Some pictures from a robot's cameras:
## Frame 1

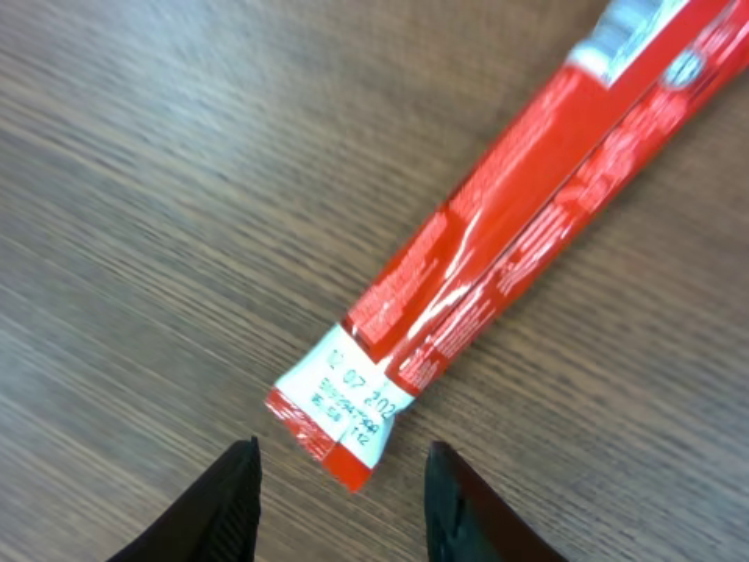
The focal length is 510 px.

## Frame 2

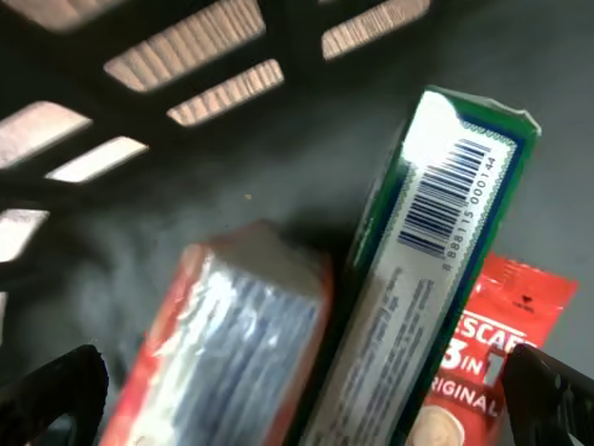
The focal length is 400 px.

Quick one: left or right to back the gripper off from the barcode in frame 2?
left

